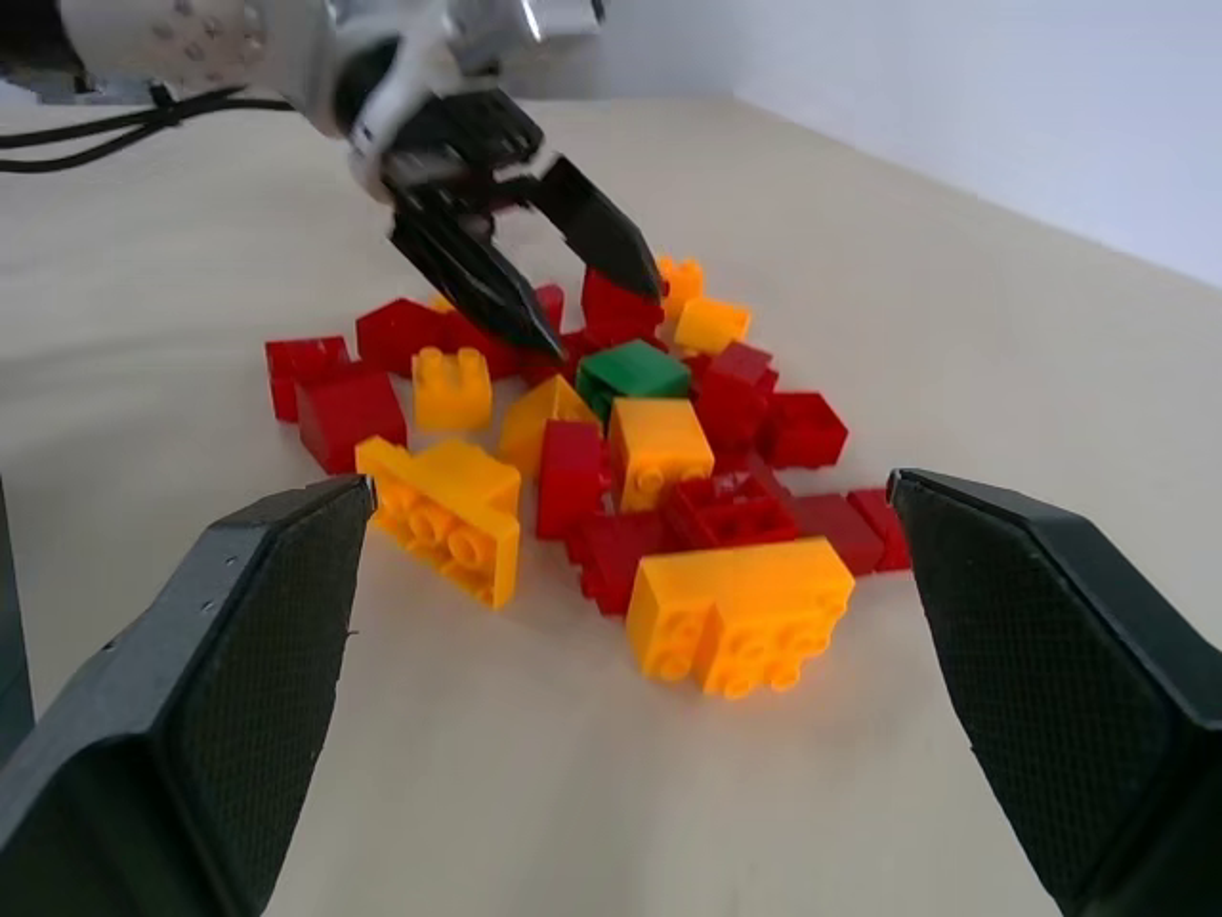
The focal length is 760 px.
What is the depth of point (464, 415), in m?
0.298
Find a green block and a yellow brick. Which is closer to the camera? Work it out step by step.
Green block: at (631, 371), depth: about 30.1 cm
Yellow brick: at (711, 325), depth: about 34.9 cm
Depths: 30.1 < 34.9
Answer: green block
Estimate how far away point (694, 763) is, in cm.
19.7
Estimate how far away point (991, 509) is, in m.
0.080
